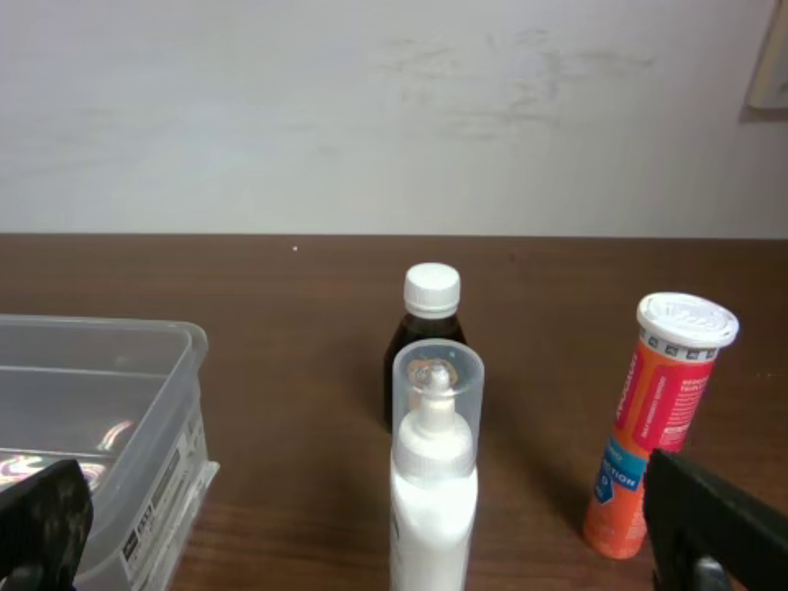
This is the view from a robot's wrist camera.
Under the convention that brightness falls off with distance from the lens in a depth image, which object shows up more brightly, the white spray bottle at (435, 434) or the white cap at (432, 279)?
Options: the white spray bottle | the white cap
the white spray bottle
Suppose a sound pulse were emitted from the camera. Which would it hit sooner, the white cap at (432, 279) or the white spray bottle at (435, 434)?
Options: the white cap | the white spray bottle
the white spray bottle
